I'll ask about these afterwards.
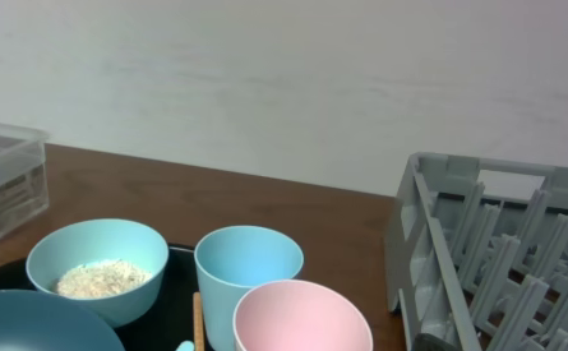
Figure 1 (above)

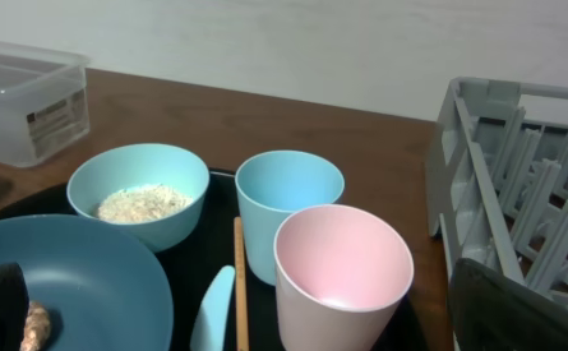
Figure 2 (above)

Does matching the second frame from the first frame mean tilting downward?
Yes.
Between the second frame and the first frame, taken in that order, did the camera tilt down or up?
Up.
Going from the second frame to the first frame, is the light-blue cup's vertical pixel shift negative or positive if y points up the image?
Negative.
